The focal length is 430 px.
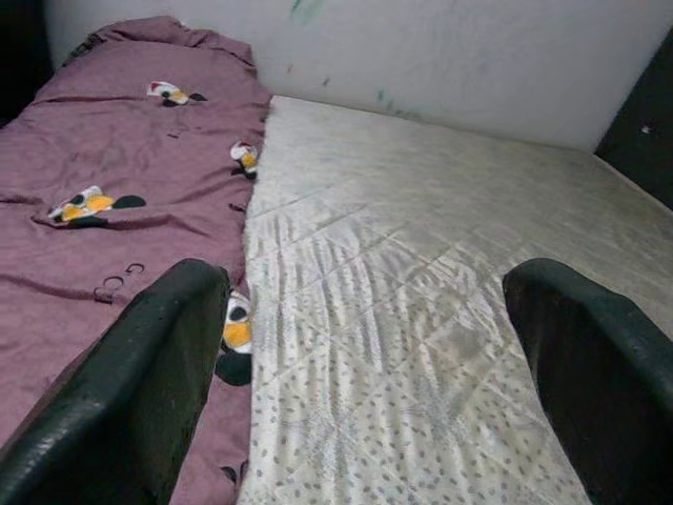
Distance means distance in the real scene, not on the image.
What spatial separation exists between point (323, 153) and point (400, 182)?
0.200 meters

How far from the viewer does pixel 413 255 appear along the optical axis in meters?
0.782

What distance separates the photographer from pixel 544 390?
0.088m

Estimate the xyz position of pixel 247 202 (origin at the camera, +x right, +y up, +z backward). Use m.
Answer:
(-0.165, 0.082, -0.790)

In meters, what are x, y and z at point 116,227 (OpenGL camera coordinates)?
(-0.327, 0.029, -0.635)

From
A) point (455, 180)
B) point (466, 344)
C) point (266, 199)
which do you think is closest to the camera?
point (466, 344)

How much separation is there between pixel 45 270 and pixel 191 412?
1.857 ft

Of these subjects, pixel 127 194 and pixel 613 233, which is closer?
pixel 127 194

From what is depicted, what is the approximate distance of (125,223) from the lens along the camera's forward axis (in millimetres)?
639

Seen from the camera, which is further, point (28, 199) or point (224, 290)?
point (28, 199)

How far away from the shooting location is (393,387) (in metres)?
0.538

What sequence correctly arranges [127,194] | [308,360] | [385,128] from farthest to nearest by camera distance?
1. [385,128]
2. [127,194]
3. [308,360]

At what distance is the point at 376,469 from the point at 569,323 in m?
0.433

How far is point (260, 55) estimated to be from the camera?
126.3 centimetres

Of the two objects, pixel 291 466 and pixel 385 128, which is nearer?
pixel 291 466

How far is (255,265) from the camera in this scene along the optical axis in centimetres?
66.6

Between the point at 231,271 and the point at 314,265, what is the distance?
0.145 m

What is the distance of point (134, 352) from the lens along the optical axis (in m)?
0.061

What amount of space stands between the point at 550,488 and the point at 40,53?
1447 millimetres

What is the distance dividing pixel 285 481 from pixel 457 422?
21.9 centimetres

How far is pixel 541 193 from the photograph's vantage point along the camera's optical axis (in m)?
1.159

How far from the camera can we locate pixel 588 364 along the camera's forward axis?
7.3 cm

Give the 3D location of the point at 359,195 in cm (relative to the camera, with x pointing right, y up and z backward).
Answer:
(4.5, 11.1, -91.5)
